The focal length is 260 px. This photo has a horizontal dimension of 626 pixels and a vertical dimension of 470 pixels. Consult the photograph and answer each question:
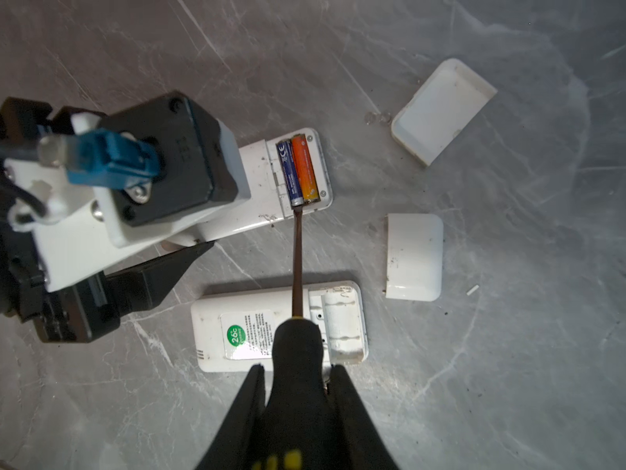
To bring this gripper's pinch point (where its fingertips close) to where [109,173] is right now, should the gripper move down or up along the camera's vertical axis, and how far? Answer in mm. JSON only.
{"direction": "up", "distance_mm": 61}

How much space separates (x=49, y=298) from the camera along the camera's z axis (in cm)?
11.6

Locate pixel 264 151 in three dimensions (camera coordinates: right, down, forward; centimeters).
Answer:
(-3.5, -5.4, 18.0)

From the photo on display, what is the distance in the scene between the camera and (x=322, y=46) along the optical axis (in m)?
0.189

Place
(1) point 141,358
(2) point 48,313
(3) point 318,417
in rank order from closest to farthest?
(3) point 318,417 < (2) point 48,313 < (1) point 141,358

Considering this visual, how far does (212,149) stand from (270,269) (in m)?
0.134

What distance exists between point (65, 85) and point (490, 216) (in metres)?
0.370

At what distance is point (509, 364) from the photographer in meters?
0.180

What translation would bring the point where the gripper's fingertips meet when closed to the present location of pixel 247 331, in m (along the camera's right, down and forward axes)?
(-0.041, 0.017, 0.095)

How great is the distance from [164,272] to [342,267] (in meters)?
0.117

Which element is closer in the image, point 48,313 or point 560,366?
point 48,313

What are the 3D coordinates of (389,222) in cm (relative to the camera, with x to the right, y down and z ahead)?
(4.9, -0.8, 17.6)

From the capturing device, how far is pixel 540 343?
176mm

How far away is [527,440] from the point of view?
0.180m

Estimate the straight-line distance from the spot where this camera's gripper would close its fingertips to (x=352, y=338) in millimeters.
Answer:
102

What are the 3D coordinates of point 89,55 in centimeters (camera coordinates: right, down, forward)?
(-20.4, -15.4, 22.3)

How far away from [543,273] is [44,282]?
262 millimetres

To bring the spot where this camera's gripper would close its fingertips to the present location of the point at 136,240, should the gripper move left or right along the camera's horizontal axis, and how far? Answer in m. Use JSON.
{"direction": "left", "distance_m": 0.048}

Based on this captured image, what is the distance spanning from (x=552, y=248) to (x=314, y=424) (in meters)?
0.184

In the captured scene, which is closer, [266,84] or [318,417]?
[318,417]

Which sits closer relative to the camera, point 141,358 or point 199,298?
point 199,298

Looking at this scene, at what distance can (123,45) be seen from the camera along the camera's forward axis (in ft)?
0.711

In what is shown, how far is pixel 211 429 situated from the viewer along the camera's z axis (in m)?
0.219

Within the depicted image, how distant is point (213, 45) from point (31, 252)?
0.185m

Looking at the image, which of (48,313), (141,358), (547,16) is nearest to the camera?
(48,313)

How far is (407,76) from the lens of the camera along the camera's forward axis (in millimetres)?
181

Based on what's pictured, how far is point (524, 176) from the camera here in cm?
17.3
